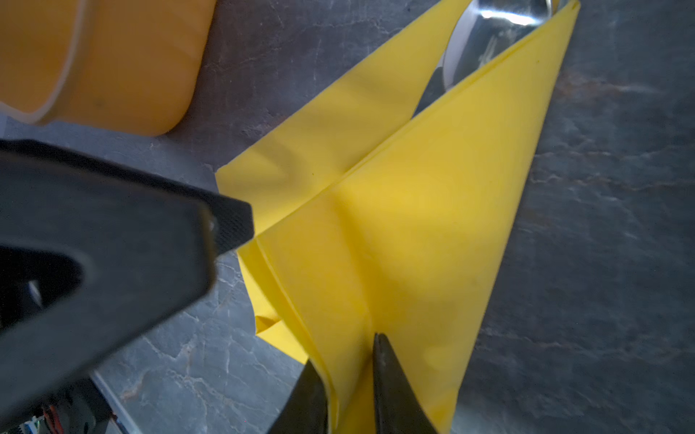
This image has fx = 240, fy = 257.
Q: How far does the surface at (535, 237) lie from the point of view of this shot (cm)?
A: Its depth is about 9.8cm.
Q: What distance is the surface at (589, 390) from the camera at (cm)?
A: I'd say 9.0cm.
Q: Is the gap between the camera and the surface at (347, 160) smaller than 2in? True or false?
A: False
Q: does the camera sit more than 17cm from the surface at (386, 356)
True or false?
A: False
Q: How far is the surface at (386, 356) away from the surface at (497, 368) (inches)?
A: Estimated: 2.3in.
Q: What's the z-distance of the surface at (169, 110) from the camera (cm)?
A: 16.7cm from the camera.
